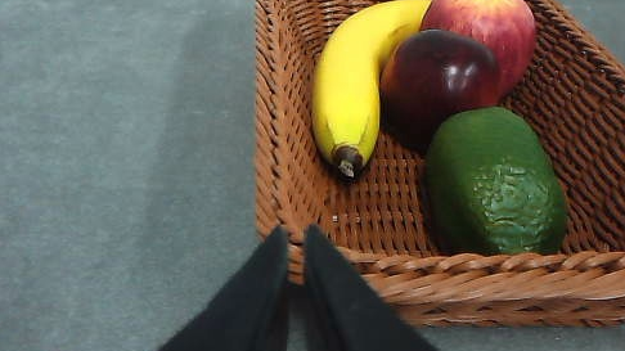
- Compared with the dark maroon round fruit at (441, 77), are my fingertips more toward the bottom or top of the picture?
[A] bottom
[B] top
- A
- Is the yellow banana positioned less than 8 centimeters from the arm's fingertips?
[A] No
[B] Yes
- A
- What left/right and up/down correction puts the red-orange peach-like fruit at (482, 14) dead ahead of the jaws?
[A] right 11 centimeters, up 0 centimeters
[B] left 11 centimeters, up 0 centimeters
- A
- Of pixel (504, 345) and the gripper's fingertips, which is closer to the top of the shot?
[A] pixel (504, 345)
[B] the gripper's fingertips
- B
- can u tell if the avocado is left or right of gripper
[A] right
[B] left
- A
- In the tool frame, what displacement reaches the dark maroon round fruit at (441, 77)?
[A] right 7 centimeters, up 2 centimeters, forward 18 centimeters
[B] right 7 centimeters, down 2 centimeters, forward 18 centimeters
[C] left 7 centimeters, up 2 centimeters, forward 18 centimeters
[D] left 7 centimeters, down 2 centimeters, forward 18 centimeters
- B
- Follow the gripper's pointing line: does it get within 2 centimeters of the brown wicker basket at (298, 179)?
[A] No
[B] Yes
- A
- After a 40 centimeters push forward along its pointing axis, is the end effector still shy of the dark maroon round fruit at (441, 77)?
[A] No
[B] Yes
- A
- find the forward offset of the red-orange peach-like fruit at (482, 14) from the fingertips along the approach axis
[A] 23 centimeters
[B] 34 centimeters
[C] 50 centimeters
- A
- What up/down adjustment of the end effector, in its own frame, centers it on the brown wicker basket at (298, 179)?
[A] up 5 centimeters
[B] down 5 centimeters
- B
